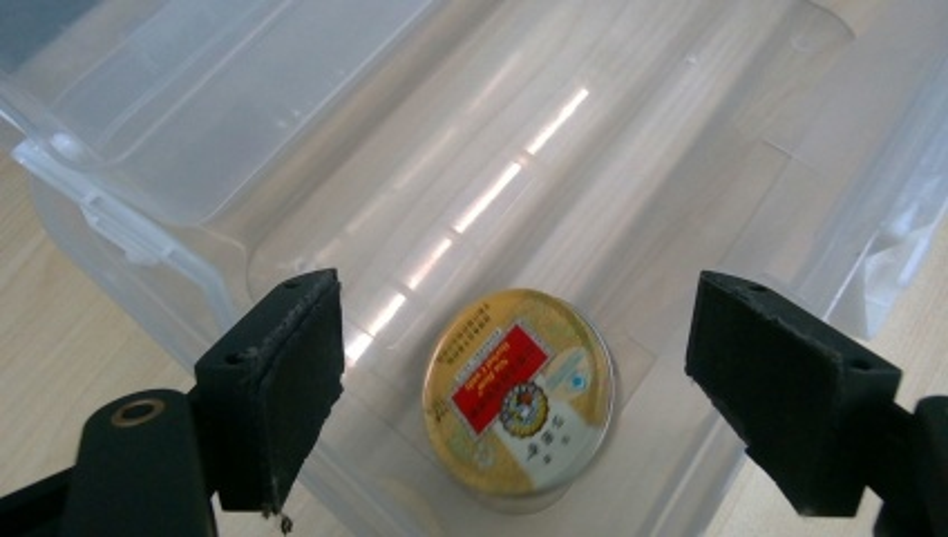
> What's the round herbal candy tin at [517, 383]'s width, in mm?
70 millimeters
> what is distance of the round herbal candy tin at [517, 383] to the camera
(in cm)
17.9 centimeters
